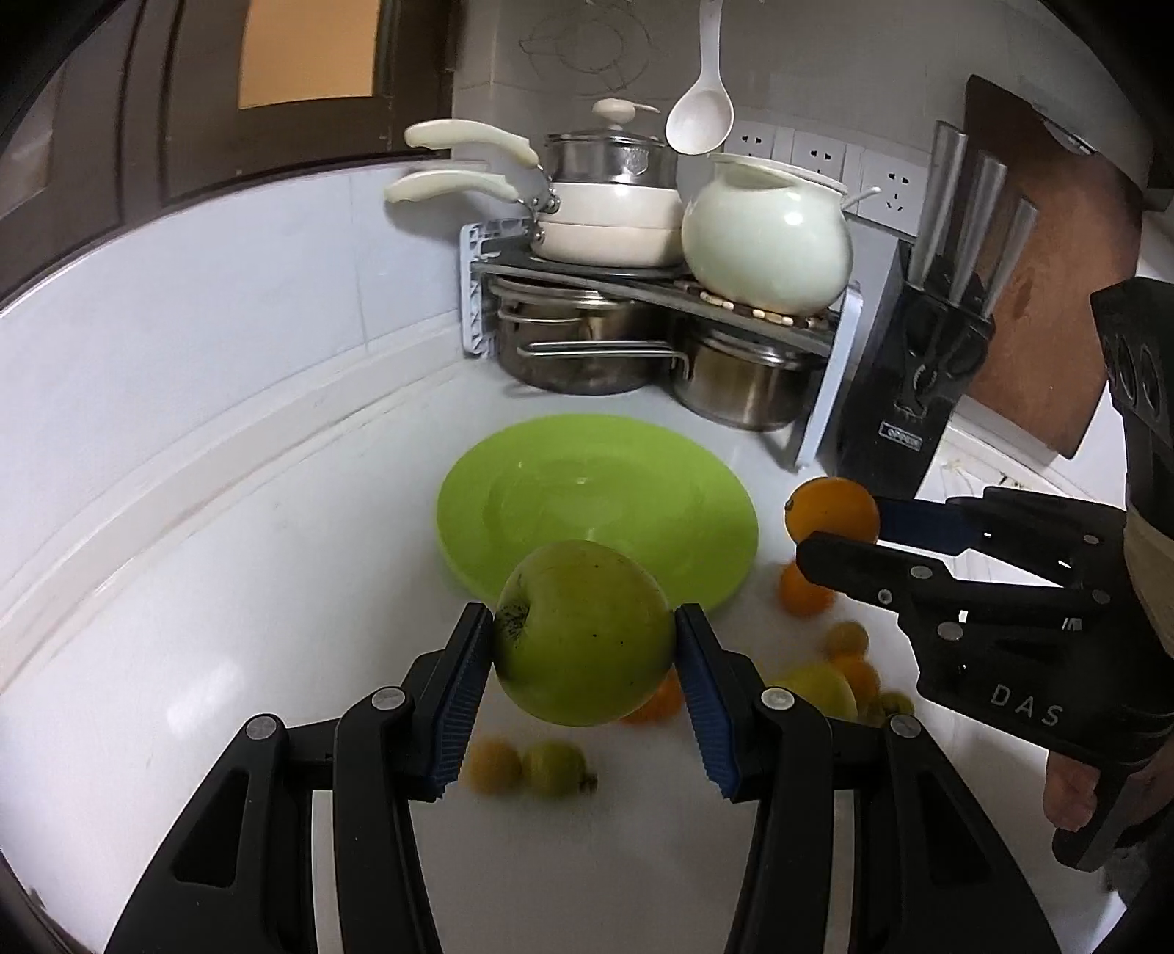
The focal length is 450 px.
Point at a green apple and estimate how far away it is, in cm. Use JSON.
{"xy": [585, 634], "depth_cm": 9.6}
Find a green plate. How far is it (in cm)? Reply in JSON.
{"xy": [625, 485], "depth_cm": 34.4}
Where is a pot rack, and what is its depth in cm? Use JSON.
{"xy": [495, 246], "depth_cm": 44.7}
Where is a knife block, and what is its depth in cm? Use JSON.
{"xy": [927, 346], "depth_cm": 25.7}
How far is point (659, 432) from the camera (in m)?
0.379
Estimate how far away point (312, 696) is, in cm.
19.6
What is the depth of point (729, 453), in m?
0.400
